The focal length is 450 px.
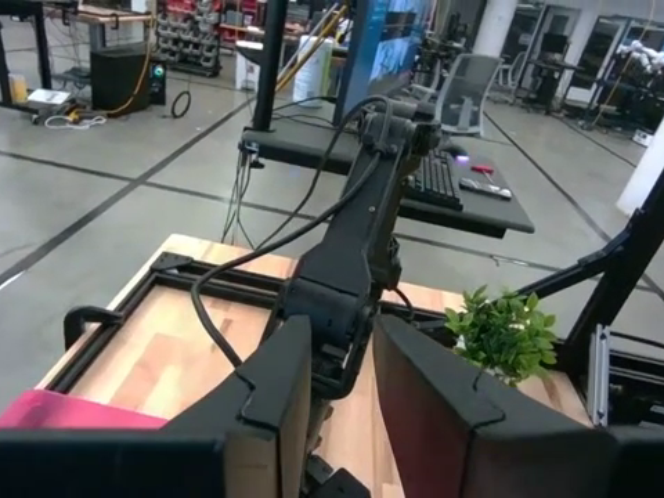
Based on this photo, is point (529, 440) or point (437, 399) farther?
point (437, 399)

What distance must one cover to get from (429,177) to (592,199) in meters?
4.007

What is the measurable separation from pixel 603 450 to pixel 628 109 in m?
7.307

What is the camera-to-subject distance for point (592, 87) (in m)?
6.072

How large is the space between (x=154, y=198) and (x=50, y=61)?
8.339 feet

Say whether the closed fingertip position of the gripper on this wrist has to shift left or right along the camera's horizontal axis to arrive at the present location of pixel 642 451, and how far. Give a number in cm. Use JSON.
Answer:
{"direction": "right", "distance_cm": 2.1}

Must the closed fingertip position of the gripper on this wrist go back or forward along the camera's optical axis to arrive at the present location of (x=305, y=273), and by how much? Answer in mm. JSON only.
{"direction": "forward", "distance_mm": 263}

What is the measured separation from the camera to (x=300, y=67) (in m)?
1.241

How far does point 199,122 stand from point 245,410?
5026 mm

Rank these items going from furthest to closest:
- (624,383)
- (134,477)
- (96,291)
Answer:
(96,291) > (624,383) > (134,477)

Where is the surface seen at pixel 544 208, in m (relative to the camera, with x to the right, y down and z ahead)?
(1.889, -0.364, 4.114)

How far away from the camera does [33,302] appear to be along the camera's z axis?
189.4cm

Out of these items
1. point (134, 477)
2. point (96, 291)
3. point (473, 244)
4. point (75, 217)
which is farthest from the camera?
point (473, 244)

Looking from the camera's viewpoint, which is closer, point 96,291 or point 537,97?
point 96,291

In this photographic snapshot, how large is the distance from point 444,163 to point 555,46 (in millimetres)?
5616

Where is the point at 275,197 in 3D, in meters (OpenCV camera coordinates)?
(-0.427, -0.391, 3.374)

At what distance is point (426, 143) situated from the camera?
18.68 inches

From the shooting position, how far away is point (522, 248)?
10.877 ft

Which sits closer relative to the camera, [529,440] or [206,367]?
[529,440]

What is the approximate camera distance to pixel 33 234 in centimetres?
233.8

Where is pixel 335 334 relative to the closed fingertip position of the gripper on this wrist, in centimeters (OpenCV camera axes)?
(-0.1, 4.7, 24.6)

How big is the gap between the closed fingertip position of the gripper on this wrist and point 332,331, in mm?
251

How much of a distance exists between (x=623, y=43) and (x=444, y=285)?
195.08 inches

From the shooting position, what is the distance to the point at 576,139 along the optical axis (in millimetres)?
6220

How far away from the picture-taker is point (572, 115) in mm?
6392

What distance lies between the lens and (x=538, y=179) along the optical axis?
4827 millimetres

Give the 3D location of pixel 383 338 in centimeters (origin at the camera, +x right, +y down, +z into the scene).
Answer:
(1.1, 1.9, 9.6)
